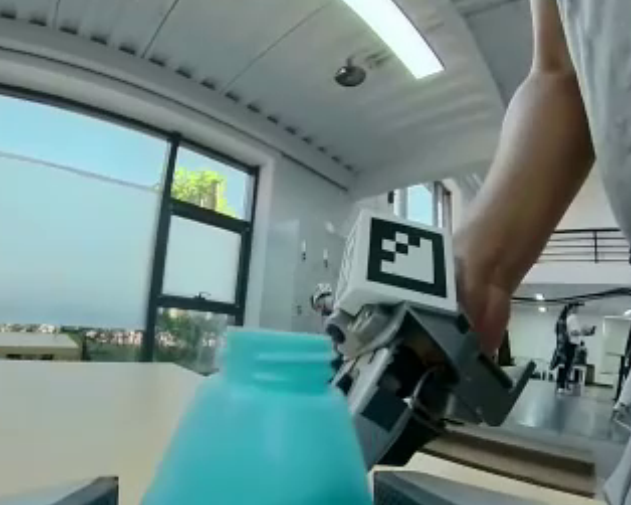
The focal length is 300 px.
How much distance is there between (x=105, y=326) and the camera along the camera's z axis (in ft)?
6.593

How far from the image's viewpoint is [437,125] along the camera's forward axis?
2.862 metres

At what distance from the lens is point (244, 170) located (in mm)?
3202

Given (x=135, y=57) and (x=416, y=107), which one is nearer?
(x=135, y=57)

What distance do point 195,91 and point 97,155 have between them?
0.988 metres

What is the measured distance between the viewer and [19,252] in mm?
1594

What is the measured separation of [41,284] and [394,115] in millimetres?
3269

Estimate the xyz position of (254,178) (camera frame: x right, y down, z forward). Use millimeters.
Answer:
(-625, -803, 3229)

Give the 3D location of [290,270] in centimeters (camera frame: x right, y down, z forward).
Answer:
(-21.1, 15.0, 261.6)

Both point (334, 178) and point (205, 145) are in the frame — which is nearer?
point (205, 145)

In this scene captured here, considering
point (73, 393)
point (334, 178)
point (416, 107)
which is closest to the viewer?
point (73, 393)

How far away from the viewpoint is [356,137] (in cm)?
320.9

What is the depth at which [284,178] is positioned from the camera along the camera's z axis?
3168 millimetres

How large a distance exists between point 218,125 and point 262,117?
0.477 metres

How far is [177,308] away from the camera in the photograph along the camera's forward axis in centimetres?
251.1

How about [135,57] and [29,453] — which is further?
[135,57]

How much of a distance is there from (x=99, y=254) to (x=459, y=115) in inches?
128.16

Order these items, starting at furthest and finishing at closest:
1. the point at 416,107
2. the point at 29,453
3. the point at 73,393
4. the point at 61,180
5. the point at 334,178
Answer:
the point at 334,178, the point at 416,107, the point at 61,180, the point at 73,393, the point at 29,453

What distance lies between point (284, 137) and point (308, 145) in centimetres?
34.9

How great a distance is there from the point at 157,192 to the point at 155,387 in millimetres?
2387

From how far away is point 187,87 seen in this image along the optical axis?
237.9cm

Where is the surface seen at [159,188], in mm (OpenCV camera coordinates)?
(-1349, -628, 2520)

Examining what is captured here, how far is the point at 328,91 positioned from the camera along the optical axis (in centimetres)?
259.8
